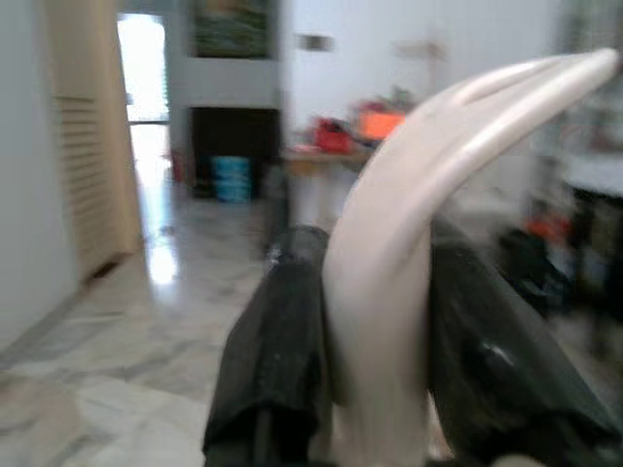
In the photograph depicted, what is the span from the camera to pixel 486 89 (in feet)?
0.22

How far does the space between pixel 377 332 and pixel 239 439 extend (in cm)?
4.3

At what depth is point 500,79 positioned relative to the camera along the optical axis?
6.6cm

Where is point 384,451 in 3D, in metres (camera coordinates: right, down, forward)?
(0.015, 0.045, 0.079)

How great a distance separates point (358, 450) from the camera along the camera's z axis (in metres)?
0.08

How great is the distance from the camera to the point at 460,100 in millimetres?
67

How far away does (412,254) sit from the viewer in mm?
62

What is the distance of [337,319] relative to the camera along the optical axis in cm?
6.9

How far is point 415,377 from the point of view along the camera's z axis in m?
0.07

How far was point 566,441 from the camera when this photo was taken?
82 mm

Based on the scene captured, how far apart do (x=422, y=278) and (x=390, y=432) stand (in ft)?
0.11

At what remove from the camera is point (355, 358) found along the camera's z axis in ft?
0.23

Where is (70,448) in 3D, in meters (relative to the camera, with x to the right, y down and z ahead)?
(-0.567, 0.524, 0.937)

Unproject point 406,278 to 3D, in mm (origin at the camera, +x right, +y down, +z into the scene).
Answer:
(16, 8, 64)
